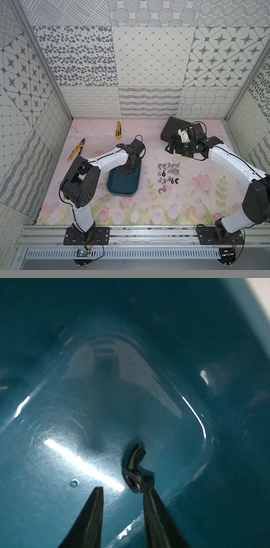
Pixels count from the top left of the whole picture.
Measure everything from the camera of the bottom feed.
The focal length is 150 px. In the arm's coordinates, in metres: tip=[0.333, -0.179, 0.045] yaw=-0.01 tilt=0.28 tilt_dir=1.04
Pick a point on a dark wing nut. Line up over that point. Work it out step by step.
Dark wing nut: pixel (133, 463)
Going straight down, the gripper lands at: (119, 468)
Gap right in the picture ≈ 0.011 m
Gap up in the picture ≈ 0.007 m
Picture right, in the arm's axes = (cos(yaw), sin(yaw)) = (cos(-0.01), sin(-0.01)) = (1.000, -0.010)
Picture up, in the arm's axes = (-sin(yaw), cos(yaw)) = (0.010, 1.000)
Move = gap right × picture right + gap up × picture up = 0.011 × (1.000, -0.010) + 0.007 × (0.010, 1.000) = (0.011, 0.007) m
Target = tip + move = (0.333, -0.179) + (0.011, 0.007) = (0.344, -0.172) m
Distance to move = √(0.011² + 0.007²) = 0.013 m
Lined up before moving (within 0.02 m)? 0.013 < 0.02, so yes
